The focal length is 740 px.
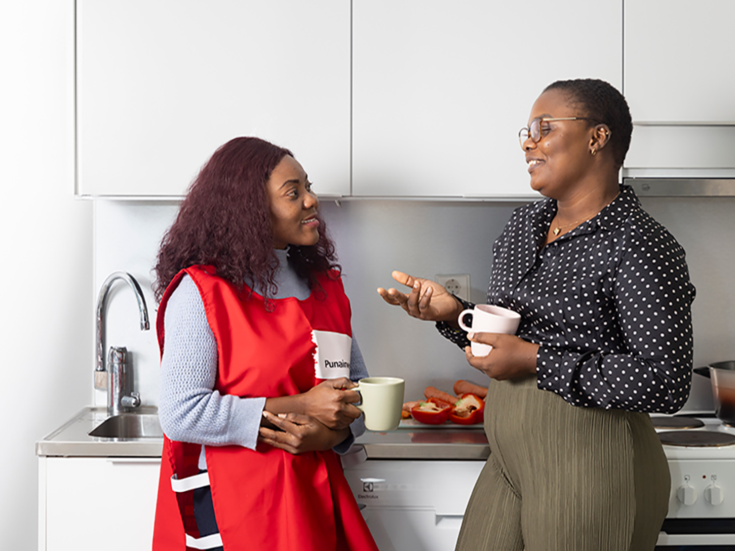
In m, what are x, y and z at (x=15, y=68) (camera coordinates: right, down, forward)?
(-0.98, -0.58, 2.10)

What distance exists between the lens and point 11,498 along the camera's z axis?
7.05 feet

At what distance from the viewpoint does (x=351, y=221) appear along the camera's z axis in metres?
2.15

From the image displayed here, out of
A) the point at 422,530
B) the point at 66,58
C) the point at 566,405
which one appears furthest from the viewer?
the point at 66,58

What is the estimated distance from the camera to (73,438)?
1.69 meters

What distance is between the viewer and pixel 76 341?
2155 mm

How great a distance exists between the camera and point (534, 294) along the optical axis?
131 centimetres

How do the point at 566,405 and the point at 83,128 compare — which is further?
the point at 83,128

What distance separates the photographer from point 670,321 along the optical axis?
1.15m

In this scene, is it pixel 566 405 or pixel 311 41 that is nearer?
pixel 566 405

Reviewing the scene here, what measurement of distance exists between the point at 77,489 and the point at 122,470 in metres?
0.10

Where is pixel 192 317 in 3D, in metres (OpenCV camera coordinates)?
(-0.31, 0.08, 1.34)

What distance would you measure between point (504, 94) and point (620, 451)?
0.89 metres

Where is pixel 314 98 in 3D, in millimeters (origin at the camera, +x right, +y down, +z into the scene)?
(-124, -418, 1760)

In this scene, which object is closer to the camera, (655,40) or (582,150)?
(582,150)

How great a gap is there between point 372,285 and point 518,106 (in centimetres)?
68

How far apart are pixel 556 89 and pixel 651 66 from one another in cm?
57

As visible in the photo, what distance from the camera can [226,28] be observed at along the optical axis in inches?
68.7

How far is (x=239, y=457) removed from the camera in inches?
54.6

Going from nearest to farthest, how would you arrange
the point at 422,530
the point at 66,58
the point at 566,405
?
the point at 566,405
the point at 422,530
the point at 66,58

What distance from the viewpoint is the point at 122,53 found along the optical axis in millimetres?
1739

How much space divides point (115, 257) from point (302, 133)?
73 centimetres

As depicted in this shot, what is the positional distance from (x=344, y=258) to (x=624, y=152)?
979 millimetres
